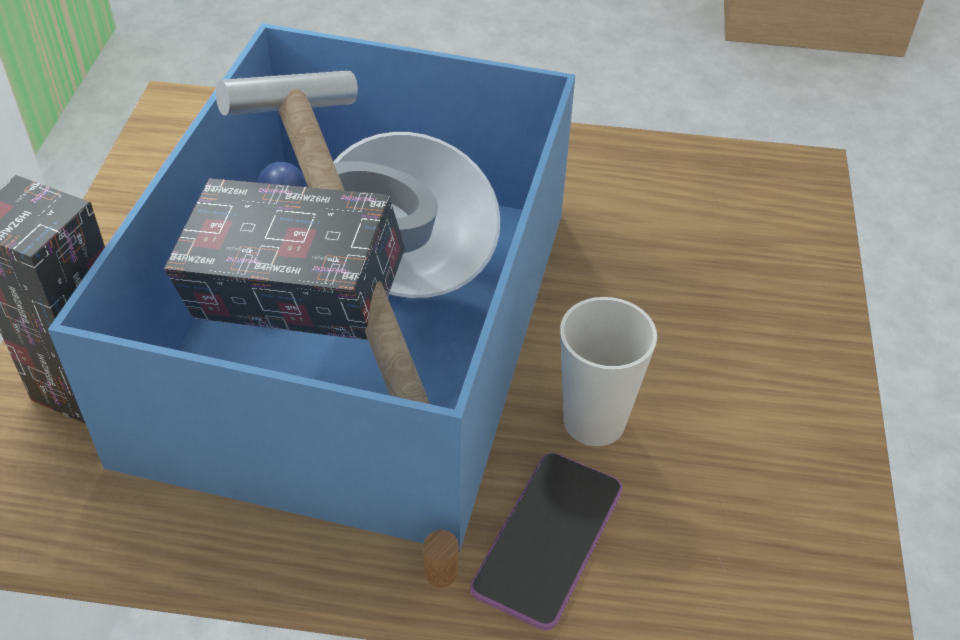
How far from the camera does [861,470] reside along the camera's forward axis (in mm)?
917

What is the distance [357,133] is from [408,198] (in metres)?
0.181

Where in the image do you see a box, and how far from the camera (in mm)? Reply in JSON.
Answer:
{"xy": [286, 256], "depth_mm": 806}

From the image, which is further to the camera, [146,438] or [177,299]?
[177,299]

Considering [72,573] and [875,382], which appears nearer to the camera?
[72,573]

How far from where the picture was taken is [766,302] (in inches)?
41.09

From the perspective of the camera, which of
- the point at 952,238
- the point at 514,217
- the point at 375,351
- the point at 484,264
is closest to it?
the point at 375,351

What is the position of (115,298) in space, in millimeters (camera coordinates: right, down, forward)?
(-280, -17, 853)

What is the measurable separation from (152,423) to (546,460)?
0.312 meters

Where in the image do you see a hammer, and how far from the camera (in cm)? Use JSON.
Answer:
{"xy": [324, 176], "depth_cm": 84.4}

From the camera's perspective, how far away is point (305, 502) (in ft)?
2.826

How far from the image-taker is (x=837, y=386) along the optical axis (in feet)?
3.204

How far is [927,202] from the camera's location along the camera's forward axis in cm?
258.1

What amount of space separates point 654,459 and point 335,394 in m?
0.305

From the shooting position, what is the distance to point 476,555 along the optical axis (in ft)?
2.808

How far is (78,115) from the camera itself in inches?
107.73

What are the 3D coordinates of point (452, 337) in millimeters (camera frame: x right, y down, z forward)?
(-25, 16, 1002)

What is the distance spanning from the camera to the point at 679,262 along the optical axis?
107.8 cm

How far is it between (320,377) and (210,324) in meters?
0.122
